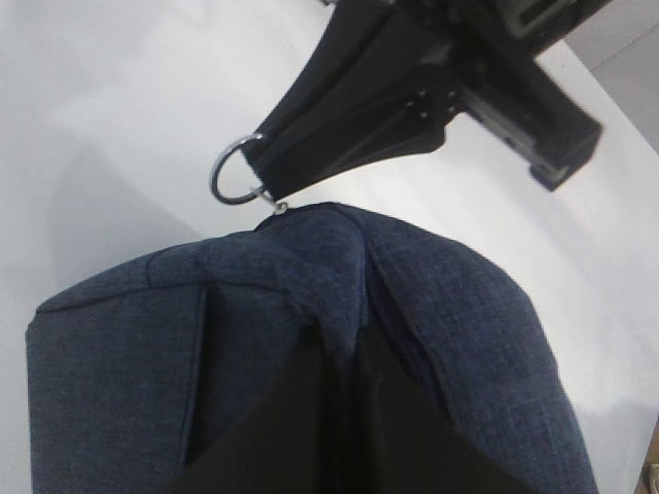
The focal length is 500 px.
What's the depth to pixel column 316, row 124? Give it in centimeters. 19.0
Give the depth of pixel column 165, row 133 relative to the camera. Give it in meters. 0.355
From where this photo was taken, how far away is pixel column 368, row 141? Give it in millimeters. 208
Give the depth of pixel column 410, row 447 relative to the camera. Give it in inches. 2.8
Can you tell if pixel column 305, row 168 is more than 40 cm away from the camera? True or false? false
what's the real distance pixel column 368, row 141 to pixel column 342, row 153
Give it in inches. 0.5
